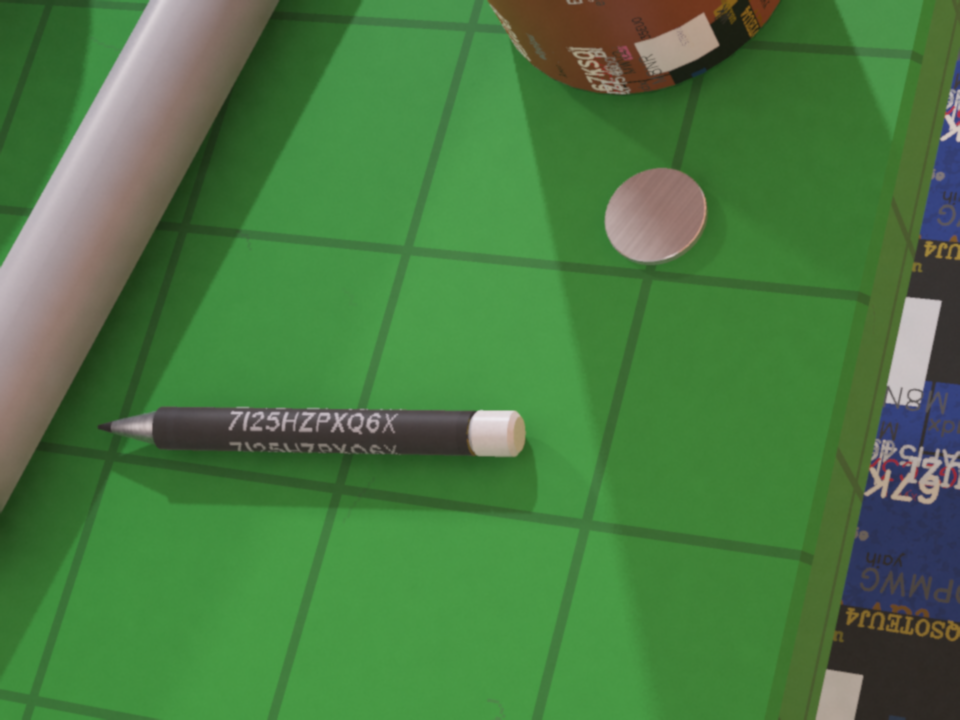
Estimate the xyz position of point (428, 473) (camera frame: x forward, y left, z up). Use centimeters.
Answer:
(50.4, 1.0, -2.3)

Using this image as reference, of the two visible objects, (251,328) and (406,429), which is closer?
(406,429)

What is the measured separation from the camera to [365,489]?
1.663 ft

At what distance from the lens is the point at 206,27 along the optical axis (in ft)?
1.77

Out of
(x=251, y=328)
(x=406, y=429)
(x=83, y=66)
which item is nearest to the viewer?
(x=406, y=429)

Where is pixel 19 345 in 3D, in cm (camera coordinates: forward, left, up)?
(52.0, 9.5, 0.3)

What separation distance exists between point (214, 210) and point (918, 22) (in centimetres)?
15.5

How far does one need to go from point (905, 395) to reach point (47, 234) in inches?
35.62

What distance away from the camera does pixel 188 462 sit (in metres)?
0.52

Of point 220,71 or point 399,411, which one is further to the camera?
point 220,71

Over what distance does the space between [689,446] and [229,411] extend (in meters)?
0.10

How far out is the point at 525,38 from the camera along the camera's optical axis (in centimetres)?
51.4

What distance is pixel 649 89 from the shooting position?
51.6 cm

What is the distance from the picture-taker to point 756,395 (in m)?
0.49

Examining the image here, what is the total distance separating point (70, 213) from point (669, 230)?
126mm

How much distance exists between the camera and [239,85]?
0.56 m

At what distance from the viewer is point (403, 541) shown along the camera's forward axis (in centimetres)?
49.9
